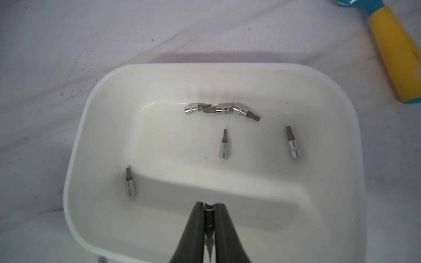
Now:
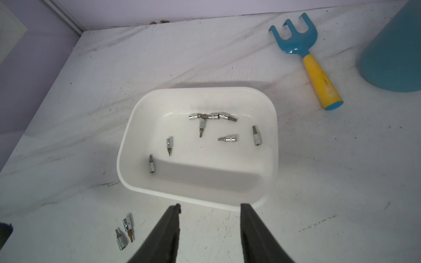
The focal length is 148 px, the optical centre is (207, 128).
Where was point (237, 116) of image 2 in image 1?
[261, 112]
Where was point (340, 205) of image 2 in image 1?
out of view
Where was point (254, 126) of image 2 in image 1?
[288, 127]
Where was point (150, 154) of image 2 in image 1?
[128, 167]
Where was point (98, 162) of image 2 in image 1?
[50, 175]
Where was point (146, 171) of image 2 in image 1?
[123, 194]
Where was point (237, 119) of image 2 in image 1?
[260, 117]
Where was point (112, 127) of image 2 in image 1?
[67, 121]
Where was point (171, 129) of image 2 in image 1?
[157, 127]
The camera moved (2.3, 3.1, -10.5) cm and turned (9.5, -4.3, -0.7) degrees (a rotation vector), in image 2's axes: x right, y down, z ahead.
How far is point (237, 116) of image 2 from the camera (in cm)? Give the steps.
In image 1: (261, 112)
Lens distortion: small
Without the rotation = (261, 112) rotated by (-9.5, 4.3, 0.7) degrees = (274, 137)
Disparity in x = 274 − 237 = 37 px
Pixels from centre = 274 − 207 = 67 px
Depth = (focal length × move right − pixels from centre × move ahead) ÷ disparity = (148 × 2.3 − 67 × (-10.5)) ÷ 37 = (340.4 − (-703.5)) ÷ 37 = 1043.9 ÷ 37 = 28.2 cm
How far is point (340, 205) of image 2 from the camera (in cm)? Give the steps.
In image 1: out of view, so can't triangulate
Estimated depth ≈ 20.6 cm
